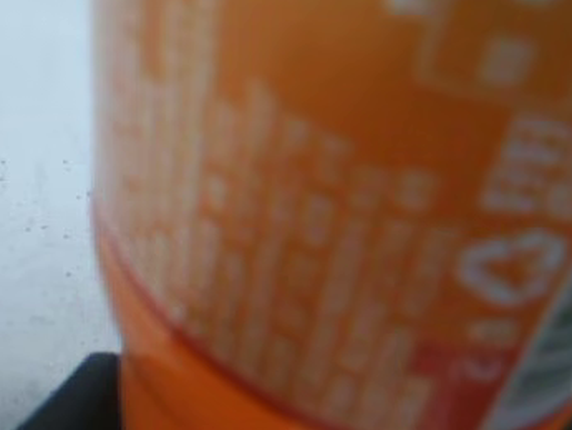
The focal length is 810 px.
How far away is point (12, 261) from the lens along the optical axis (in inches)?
7.13

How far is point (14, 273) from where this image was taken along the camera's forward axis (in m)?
0.18

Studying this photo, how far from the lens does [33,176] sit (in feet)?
0.65

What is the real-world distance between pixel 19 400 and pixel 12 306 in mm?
22

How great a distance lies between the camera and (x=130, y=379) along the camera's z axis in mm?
113

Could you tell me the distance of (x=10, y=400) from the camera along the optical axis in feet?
0.52

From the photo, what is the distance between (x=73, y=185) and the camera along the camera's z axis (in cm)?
19.9

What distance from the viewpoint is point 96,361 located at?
11.6 centimetres

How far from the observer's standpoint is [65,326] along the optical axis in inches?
6.77

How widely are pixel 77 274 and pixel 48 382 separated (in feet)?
0.09

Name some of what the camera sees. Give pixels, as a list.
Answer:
- bottle (421,135)

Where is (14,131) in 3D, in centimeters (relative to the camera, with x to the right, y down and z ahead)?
(-6.9, -2.1, 20.8)

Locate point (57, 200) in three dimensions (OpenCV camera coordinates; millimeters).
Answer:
(-55, -4, 195)
